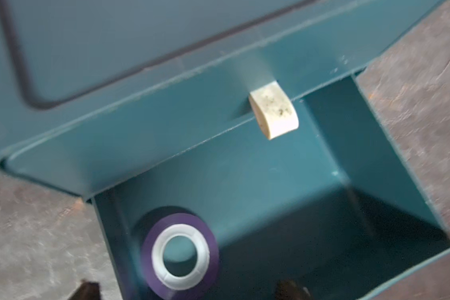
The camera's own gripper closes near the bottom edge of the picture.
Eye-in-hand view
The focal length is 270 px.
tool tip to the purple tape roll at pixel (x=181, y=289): 10 centimeters
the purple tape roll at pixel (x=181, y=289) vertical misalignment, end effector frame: 8 centimeters down
